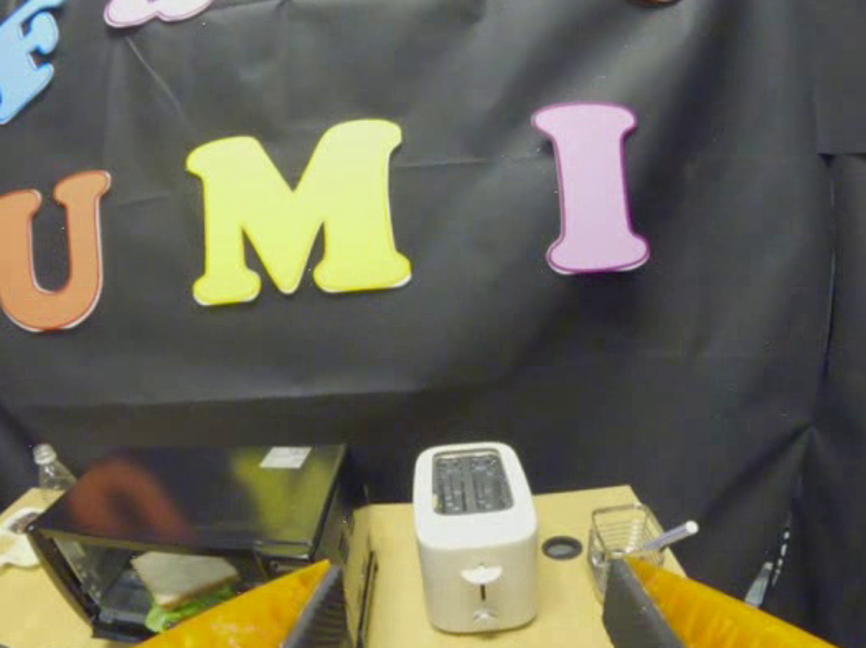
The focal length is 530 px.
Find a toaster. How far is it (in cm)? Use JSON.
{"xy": [472, 503], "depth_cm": 52.1}
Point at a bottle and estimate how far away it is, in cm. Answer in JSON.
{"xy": [55, 478], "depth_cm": 54.9}
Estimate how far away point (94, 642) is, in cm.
45.5
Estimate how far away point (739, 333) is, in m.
0.810
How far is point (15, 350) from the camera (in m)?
0.769
